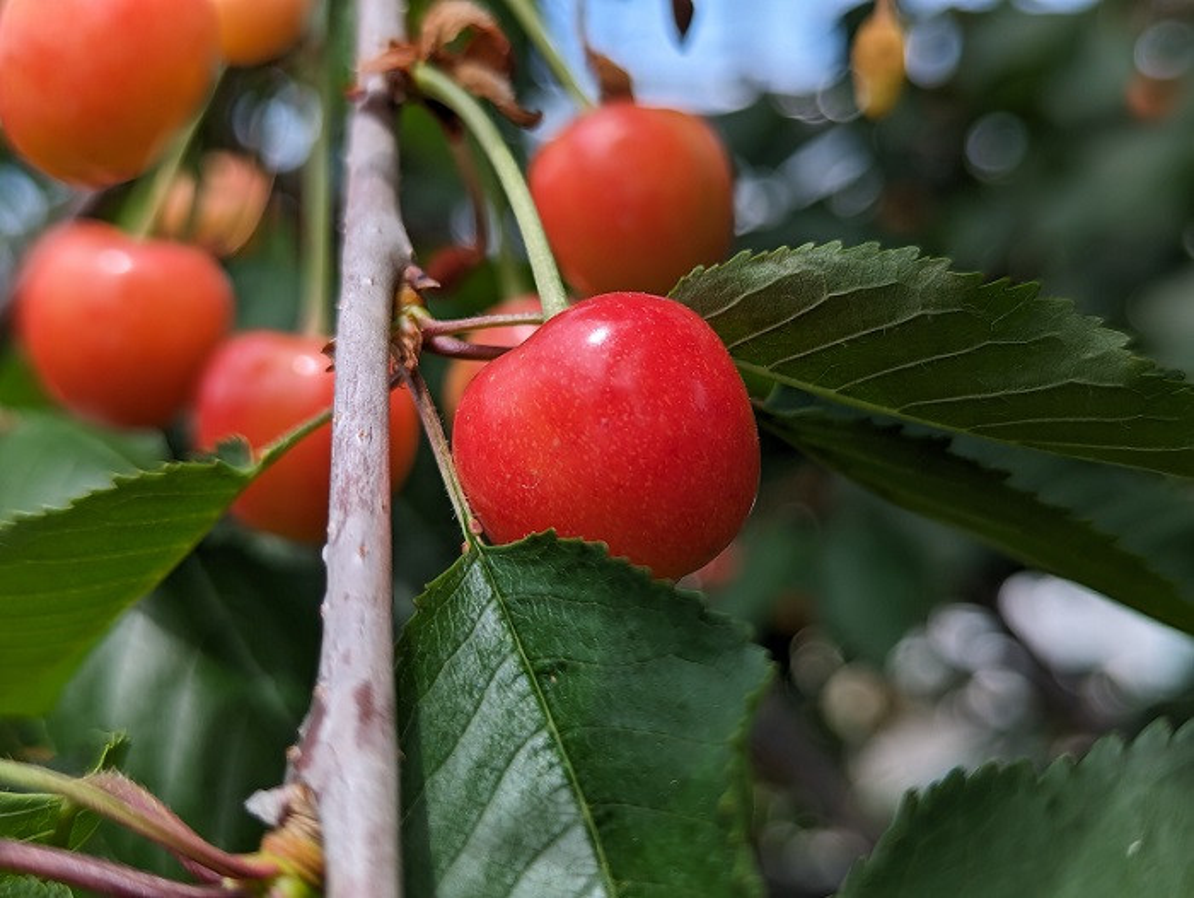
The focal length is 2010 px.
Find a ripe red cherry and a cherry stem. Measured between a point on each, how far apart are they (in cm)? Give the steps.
Ripe red cherry: at (613, 434), depth ≈ 13.8 cm
Cherry stem: at (505, 180), depth ≈ 15.7 cm
Offset across the image ≈ 2.2 cm
Depth offset = 15.7 - 13.8 = 1.9 cm
Total distance = √(offset across the image² + depth offset²) = √(2.2² + 1.9²) = 2.9 cm
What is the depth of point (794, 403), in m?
0.17
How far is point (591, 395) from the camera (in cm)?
13.9
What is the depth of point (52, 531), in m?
0.15
